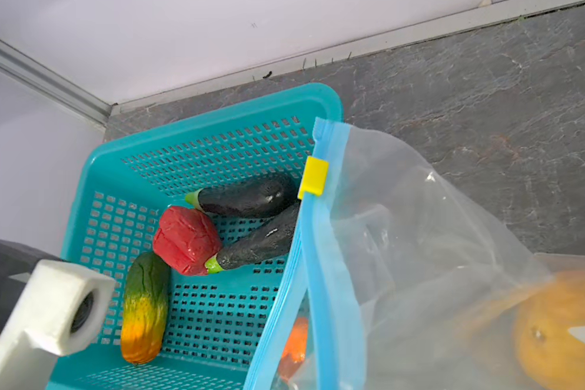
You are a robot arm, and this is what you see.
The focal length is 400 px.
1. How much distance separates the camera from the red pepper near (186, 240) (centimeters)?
Looking through the camera, the red pepper near (186, 240) is about 43.2 centimeters away.
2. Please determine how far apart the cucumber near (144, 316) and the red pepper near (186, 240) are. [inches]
distance from the cucumber near (144, 316) to the red pepper near (186, 240) is roughly 4.0 inches
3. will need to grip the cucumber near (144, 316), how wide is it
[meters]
The estimated width of the cucumber near (144, 316) is 0.050 meters.
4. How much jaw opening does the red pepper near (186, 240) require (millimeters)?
A grasp on the red pepper near (186, 240) requires a jaw opening of about 70 millimeters.
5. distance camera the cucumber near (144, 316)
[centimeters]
Looking through the camera, the cucumber near (144, 316) is about 45.5 centimeters away.
